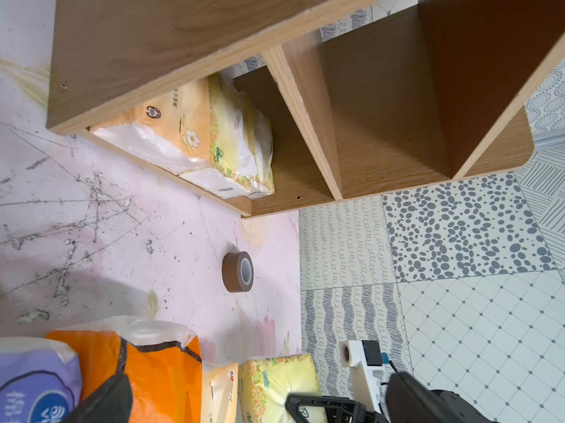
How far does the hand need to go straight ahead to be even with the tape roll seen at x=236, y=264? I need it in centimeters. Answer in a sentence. Moving straight along its axis, the tool tip reaches the level of the tape roll seen at x=236, y=264 after 27 centimeters.
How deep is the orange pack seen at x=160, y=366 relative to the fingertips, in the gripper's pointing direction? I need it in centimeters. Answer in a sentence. The gripper's remaining advance to be level with the orange pack seen at x=160, y=366 is 6 centimeters.
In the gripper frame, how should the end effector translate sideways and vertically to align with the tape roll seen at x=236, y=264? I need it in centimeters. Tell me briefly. Move 3 centimeters left and 12 centimeters down.
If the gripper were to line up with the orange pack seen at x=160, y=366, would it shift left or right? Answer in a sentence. The side of the gripper that the orange pack seen at x=160, y=366 is on is the left.
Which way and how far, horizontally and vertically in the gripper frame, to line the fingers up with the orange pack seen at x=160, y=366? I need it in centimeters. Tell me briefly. It's 6 centimeters left and 6 centimeters down.
